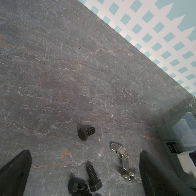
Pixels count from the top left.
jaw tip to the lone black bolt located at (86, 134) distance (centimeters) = 11.6
